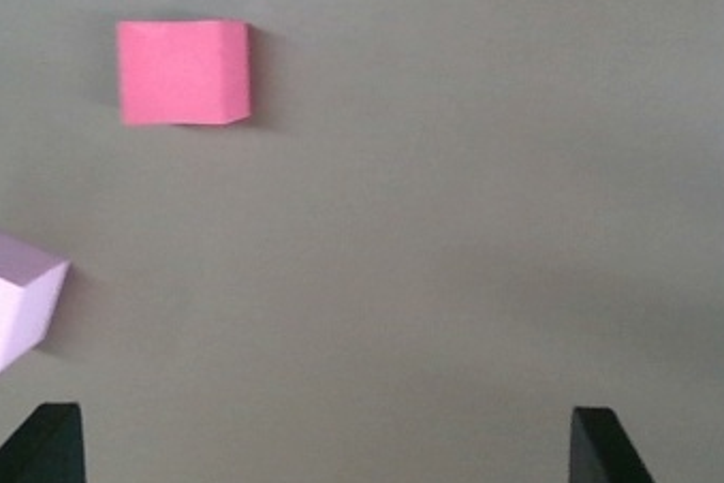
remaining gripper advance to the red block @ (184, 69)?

31.0 cm

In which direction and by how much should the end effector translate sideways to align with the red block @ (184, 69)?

9.9 cm to the left

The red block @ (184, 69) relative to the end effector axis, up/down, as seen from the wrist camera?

7.6 cm up

